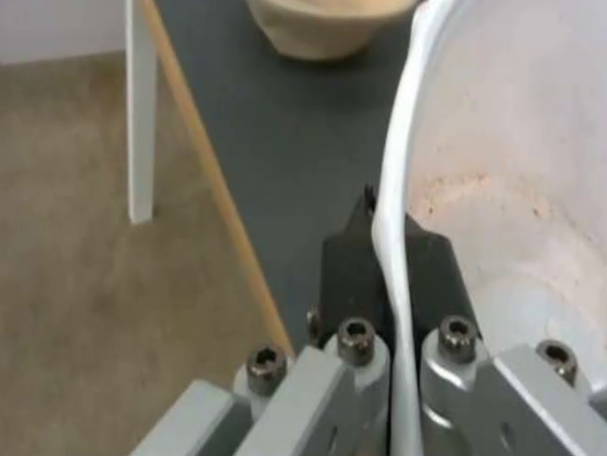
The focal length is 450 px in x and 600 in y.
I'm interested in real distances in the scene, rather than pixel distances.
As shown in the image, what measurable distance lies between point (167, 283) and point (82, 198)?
0.284 meters

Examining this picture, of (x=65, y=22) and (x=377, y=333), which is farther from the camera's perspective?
(x=65, y=22)

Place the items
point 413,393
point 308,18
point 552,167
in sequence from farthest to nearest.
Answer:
1. point 308,18
2. point 552,167
3. point 413,393

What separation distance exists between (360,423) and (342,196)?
0.997 ft

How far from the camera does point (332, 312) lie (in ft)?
0.340

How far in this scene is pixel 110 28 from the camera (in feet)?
4.431

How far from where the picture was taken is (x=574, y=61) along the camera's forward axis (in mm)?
180

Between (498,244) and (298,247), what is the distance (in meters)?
0.184

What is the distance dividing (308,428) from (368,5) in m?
0.441

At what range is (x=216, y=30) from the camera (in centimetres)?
44.6

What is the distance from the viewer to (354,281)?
11.2 centimetres

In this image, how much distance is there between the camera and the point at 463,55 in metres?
0.168

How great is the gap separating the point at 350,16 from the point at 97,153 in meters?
1.038

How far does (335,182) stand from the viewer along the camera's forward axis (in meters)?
0.393

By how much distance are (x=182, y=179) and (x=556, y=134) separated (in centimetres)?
115.2

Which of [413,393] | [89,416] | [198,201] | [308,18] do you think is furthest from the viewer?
[198,201]

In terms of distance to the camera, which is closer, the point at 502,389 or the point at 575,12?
the point at 502,389

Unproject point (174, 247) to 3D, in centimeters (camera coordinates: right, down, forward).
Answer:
(-32.6, 3.6, 116.2)

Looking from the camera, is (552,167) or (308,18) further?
(308,18)

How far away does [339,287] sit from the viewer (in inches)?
4.35

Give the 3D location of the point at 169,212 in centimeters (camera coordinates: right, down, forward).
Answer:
(-35.1, -3.1, 120.1)

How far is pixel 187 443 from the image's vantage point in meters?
0.072

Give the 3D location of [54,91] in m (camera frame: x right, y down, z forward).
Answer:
(-0.695, -0.288, 1.297)
